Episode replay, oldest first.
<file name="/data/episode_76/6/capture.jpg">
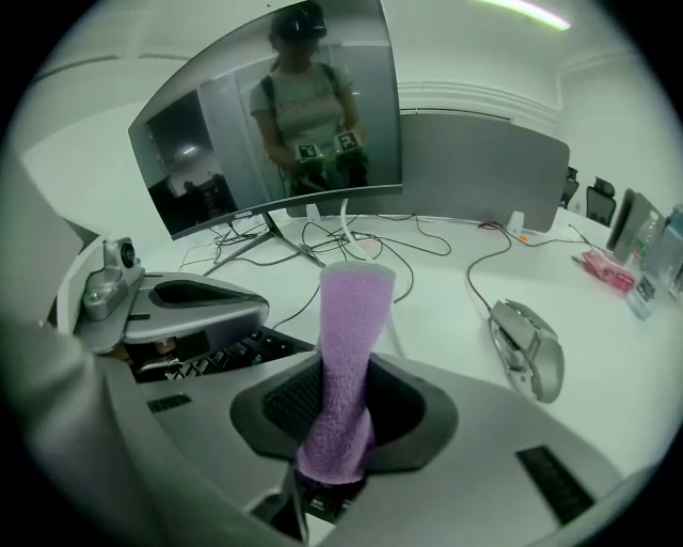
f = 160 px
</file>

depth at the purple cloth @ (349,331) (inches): 3.8
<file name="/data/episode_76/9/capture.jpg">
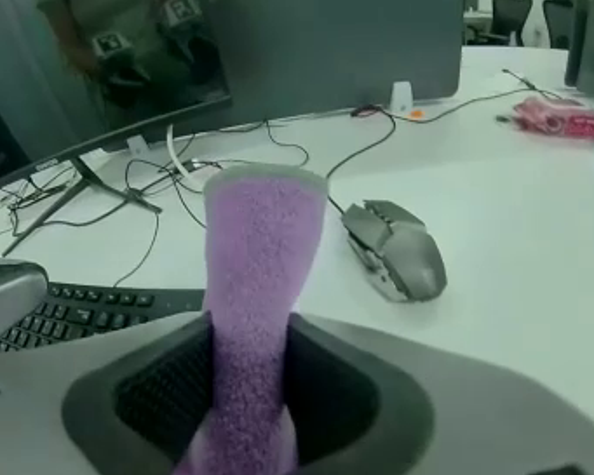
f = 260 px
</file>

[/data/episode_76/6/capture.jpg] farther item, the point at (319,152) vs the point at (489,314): point at (319,152)
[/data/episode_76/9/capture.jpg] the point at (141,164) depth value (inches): 17.8
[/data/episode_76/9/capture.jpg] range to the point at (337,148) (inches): 15.7
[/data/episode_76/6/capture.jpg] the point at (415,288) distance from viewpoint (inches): 8.4
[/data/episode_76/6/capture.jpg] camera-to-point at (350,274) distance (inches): 4.2
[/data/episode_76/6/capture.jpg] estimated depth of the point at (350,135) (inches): 7.8
